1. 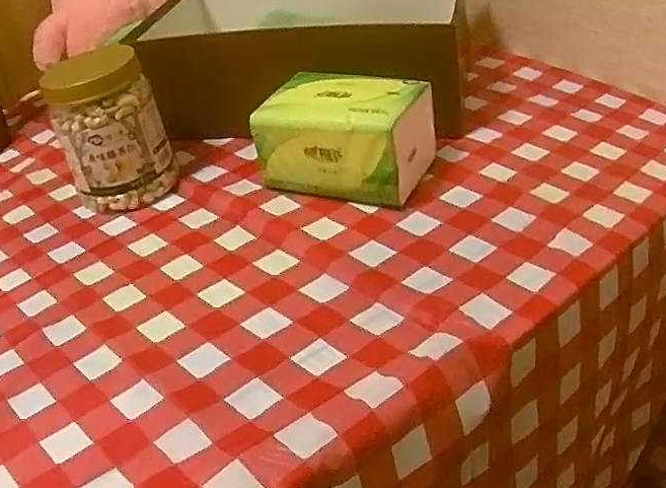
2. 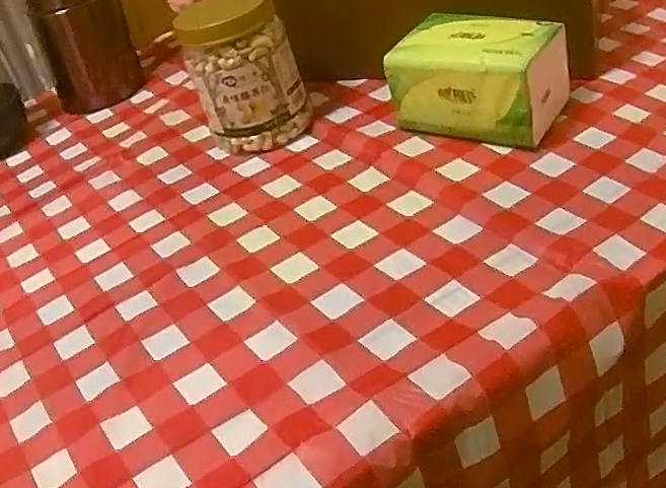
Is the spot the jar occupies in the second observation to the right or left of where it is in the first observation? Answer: right
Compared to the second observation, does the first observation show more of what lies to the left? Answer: no
